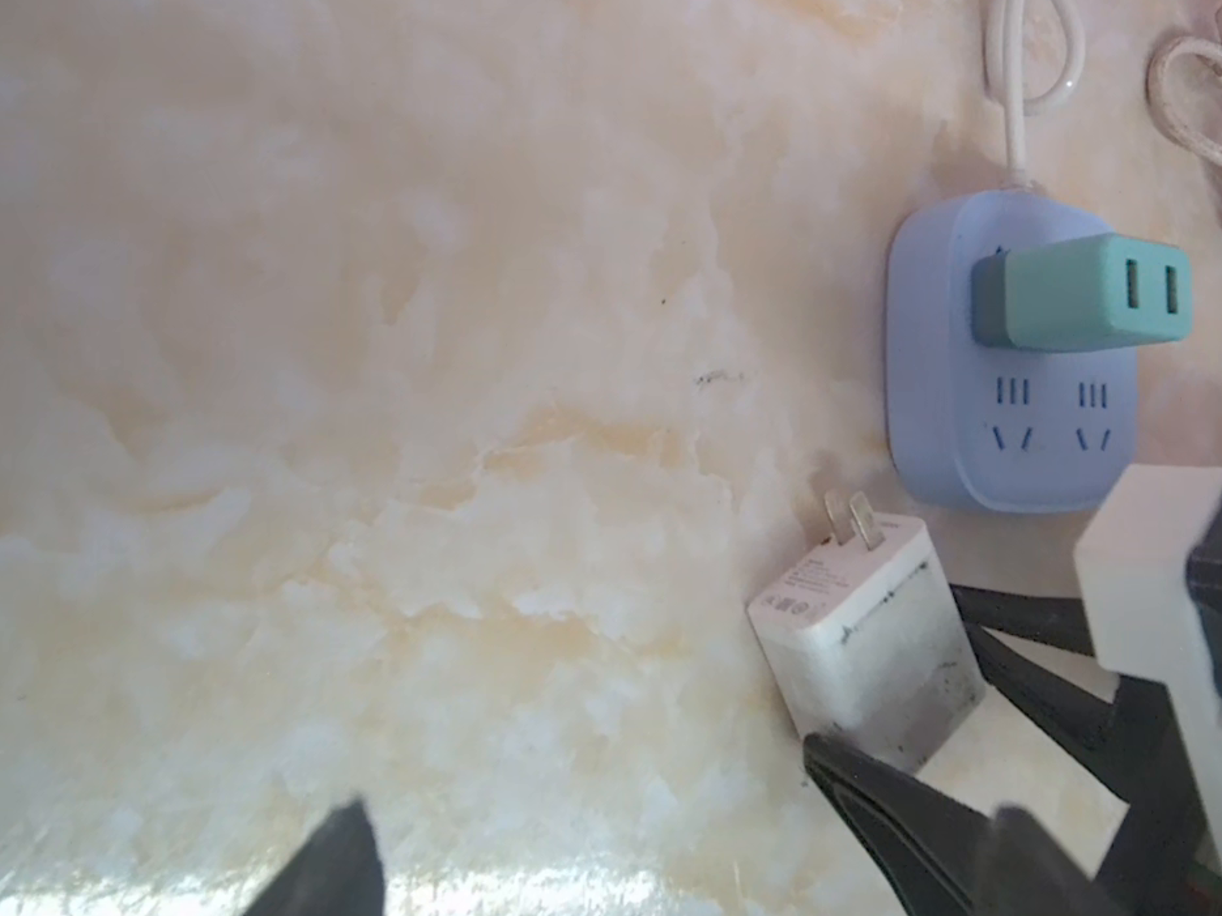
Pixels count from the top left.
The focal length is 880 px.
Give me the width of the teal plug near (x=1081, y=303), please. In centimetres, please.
~3.0 cm.
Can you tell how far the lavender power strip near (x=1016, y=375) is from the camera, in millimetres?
~280 mm.
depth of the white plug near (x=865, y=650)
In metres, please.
~0.240 m.
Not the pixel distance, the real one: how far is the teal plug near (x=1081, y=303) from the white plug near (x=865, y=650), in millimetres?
~106 mm.
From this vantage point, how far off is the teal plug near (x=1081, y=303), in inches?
~9.4 in.
